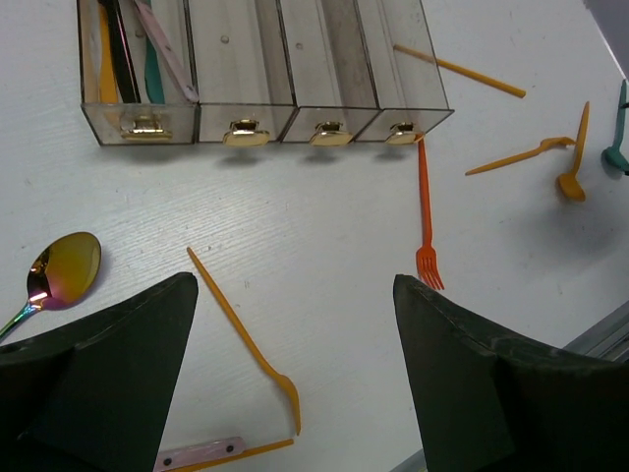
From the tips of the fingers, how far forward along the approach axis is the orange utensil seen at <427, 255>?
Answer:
15.8 cm
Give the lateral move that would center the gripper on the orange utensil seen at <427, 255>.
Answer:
right by 12.7 cm
